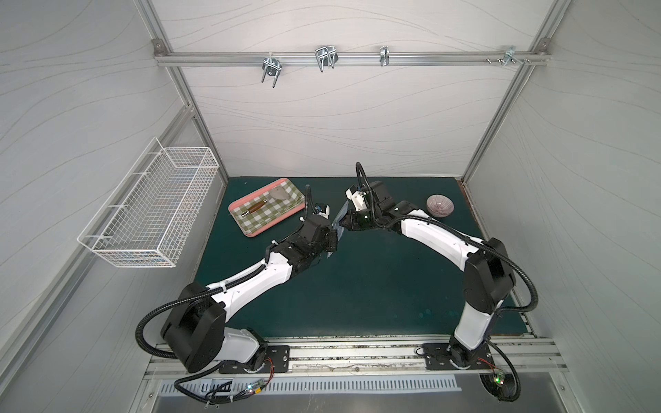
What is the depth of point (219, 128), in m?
1.045
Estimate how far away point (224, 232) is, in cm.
103.1
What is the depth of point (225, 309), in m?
0.427
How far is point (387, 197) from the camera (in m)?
0.691
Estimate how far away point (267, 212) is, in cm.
110.1
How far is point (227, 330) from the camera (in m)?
0.441
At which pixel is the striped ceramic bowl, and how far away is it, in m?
(439, 205), 1.116 m
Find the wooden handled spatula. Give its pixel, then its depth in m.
(278, 192), 1.157 m
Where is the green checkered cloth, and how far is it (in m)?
(273, 203), 1.132 m
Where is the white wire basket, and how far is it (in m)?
(169, 186), 0.770 m
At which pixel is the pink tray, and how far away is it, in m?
(254, 213), 1.092 m
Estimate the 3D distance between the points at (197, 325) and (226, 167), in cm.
92.4
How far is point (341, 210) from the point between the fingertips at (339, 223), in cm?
4.9
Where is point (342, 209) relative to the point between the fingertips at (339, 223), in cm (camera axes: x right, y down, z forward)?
0.9, -4.9, 1.4
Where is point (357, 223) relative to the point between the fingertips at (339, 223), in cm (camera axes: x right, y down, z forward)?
5.5, -0.8, -9.4
